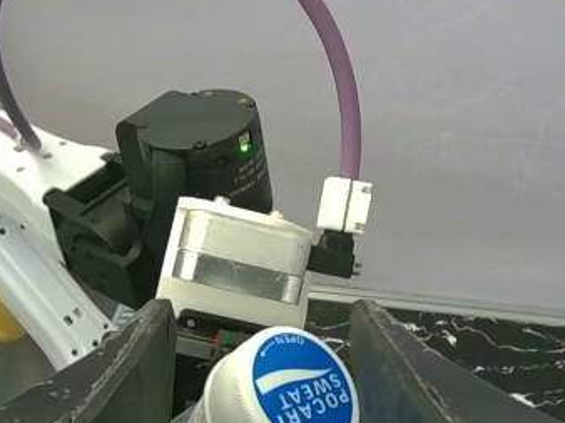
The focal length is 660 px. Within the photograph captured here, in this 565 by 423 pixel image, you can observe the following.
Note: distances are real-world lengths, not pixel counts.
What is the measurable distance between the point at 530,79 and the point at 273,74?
0.261 metres

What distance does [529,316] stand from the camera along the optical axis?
80.9 cm

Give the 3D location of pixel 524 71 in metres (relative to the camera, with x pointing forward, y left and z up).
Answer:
(0.659, -0.240, 0.139)

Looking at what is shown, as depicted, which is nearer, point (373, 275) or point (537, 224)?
point (537, 224)

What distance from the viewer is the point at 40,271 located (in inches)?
20.71

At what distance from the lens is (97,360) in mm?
104

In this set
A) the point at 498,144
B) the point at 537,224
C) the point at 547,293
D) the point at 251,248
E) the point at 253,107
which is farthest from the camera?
the point at 547,293

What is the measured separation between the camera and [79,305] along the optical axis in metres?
0.540

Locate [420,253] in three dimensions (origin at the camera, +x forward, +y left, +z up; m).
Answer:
(0.829, -0.173, -0.053)

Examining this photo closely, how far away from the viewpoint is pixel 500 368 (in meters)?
0.743

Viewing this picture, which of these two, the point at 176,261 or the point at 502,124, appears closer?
the point at 176,261

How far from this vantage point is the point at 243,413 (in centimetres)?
12.7

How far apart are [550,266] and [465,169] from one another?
0.186m

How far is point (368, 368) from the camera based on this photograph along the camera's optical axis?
0.118 m

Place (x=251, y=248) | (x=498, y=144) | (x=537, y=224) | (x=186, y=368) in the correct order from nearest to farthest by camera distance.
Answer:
(x=251, y=248)
(x=186, y=368)
(x=498, y=144)
(x=537, y=224)

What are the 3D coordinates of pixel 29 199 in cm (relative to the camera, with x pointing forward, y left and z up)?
(39.5, 15.4, 0.7)

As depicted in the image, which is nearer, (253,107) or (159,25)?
(253,107)

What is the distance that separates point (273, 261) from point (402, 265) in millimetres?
651

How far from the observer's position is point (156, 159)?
0.934 ft

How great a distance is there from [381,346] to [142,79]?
2.150 feet

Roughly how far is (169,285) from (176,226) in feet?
0.088

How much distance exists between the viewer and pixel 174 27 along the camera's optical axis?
67.7cm

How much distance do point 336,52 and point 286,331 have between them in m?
0.118
